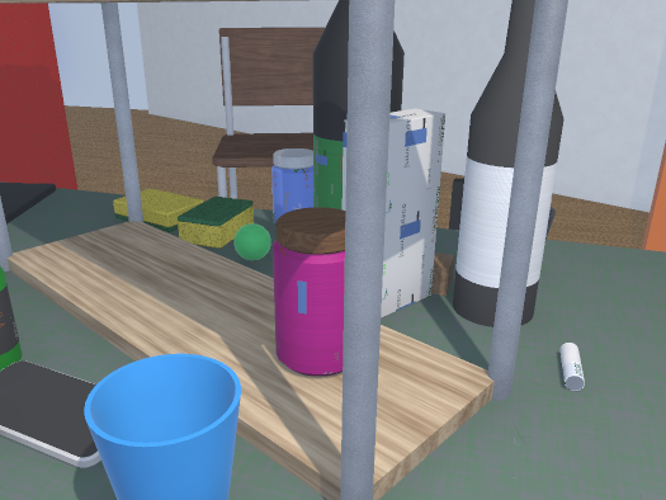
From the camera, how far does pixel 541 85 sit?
1.202ft

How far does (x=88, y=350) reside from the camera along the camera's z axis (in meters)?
0.508

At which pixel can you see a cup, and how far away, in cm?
[169, 473], 29.1 cm

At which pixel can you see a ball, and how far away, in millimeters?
(253, 241), 668 millimeters

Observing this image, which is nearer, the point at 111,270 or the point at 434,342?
the point at 434,342

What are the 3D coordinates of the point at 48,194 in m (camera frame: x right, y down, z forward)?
(-0.446, -0.086, 0.919)

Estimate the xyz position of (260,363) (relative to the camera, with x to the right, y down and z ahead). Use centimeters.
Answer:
(-5.7, 8.9, 46.6)

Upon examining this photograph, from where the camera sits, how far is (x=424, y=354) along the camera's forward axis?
48.2cm

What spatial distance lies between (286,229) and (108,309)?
230 mm

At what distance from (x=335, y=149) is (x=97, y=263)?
0.955 feet

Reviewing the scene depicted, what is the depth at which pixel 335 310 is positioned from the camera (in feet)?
1.397

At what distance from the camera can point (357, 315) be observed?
28.5cm

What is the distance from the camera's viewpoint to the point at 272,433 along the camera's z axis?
0.390 m

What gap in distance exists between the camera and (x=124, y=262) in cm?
64.7

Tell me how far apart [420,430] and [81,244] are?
0.480 meters

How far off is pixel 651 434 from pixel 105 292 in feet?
1.566

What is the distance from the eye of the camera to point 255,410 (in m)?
0.412
